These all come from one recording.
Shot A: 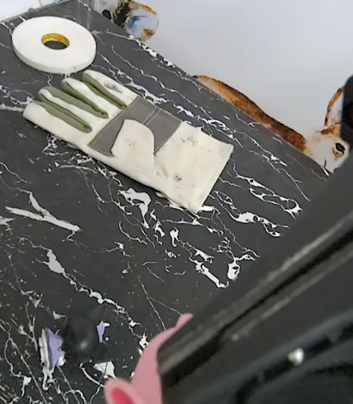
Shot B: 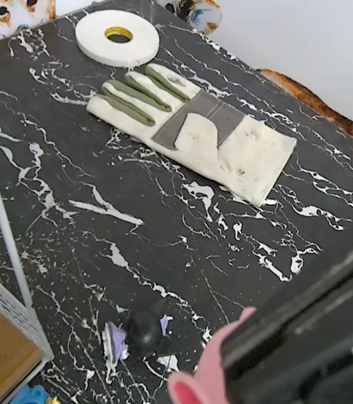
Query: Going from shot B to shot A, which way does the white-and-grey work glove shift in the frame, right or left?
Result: left
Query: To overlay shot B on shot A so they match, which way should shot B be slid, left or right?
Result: left
